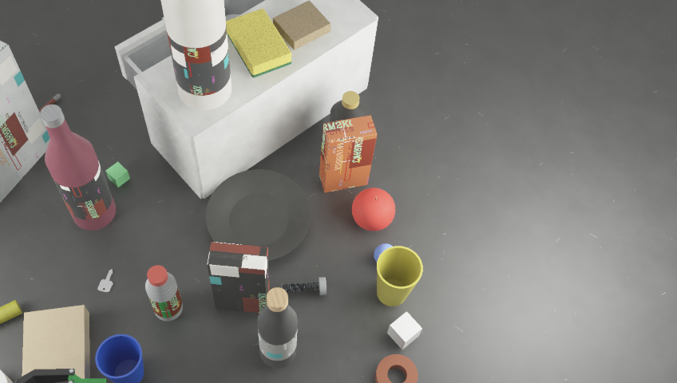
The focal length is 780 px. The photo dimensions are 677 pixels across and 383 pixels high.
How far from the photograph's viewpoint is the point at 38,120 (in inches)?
54.19

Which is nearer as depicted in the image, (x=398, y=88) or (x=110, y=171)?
(x=110, y=171)

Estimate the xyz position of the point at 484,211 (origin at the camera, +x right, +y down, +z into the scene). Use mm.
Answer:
(270, 36, 1439)

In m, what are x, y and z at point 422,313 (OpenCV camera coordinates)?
(0.144, 0.208, 1.331)

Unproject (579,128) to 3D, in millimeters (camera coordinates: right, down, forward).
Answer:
(479, -126, 1548)

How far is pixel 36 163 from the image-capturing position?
143.0 centimetres

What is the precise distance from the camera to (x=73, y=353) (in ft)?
4.00

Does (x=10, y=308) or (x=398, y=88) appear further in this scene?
(x=398, y=88)

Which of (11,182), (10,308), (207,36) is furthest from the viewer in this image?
(11,182)

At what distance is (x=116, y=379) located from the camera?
3.816 ft

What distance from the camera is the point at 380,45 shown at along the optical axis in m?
1.62

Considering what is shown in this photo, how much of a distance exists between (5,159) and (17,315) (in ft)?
0.89

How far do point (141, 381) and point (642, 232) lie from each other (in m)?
0.93

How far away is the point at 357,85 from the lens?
152.4 cm

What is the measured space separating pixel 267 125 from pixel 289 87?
0.09 m

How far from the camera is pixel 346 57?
55.58 inches

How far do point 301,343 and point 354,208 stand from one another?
9.90 inches

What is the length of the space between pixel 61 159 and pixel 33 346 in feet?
0.98

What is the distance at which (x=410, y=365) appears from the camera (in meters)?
1.26

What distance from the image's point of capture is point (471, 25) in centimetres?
166.5

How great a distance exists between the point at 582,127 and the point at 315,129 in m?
0.53

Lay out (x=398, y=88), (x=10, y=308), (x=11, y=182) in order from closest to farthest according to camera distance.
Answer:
(x=10, y=308)
(x=11, y=182)
(x=398, y=88)
